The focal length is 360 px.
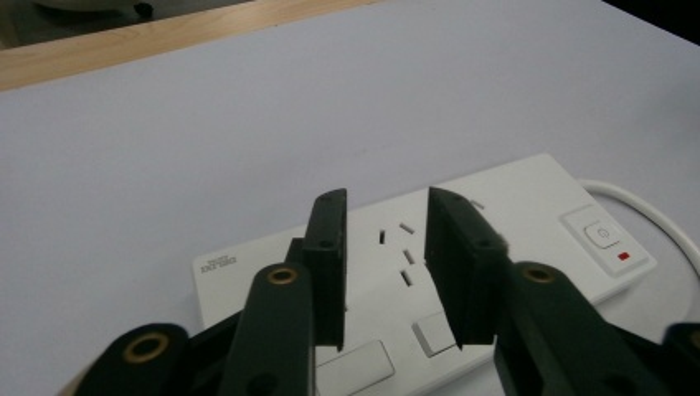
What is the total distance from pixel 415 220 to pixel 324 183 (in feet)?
0.22

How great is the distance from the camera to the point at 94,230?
18.8 cm

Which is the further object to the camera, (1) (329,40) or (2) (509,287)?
(1) (329,40)

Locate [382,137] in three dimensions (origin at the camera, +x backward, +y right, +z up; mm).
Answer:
(-253, 22, 43)

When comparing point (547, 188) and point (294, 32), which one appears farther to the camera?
point (294, 32)

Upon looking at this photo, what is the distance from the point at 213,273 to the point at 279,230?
0.167ft

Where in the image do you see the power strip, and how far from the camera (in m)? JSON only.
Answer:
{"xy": [529, 205], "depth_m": 0.194}

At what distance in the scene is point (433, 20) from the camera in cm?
37.1

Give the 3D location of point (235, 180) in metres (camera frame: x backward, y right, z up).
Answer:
(-0.217, -0.070, 0.011)

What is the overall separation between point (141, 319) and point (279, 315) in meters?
0.14

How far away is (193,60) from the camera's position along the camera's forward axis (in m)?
0.29

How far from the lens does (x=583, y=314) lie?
0.06 m

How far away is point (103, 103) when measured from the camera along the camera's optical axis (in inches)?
9.79

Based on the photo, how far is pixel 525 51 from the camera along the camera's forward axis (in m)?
0.35

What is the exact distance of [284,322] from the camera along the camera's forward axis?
0.196 ft

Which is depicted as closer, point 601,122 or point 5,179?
point 5,179

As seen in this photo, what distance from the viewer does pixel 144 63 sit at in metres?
0.28

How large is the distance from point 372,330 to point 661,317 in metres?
0.16
